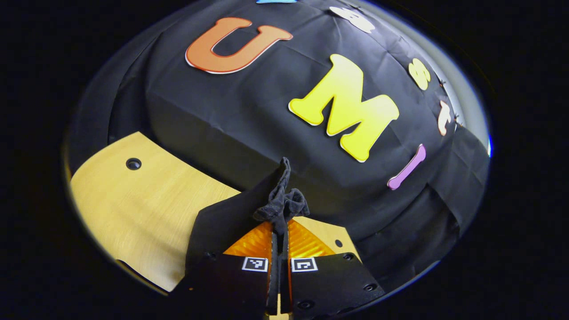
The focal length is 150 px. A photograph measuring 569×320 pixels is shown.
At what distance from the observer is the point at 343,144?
0.442m

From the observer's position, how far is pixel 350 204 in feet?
1.948

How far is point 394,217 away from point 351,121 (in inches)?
29.84

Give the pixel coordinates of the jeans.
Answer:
(282,202)

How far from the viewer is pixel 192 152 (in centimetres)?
40.4

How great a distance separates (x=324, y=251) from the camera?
3.03 inches

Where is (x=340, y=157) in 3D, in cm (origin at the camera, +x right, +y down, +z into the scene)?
(20.0, -2.6, 46.8)

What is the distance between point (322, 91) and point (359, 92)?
0.137 m

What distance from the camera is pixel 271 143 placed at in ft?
1.381

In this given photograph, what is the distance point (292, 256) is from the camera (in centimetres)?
7.3

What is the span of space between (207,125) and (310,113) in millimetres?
308

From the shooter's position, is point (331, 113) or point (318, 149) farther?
point (318, 149)

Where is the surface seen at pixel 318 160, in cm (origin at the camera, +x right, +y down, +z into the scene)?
(11.8, -1.2, 46.2)

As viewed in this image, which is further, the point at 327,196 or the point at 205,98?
the point at 327,196

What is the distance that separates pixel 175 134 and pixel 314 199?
590mm

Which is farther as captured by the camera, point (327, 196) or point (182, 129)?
point (327, 196)

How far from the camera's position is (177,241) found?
19.1 cm

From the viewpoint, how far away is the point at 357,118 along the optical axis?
1.325 feet
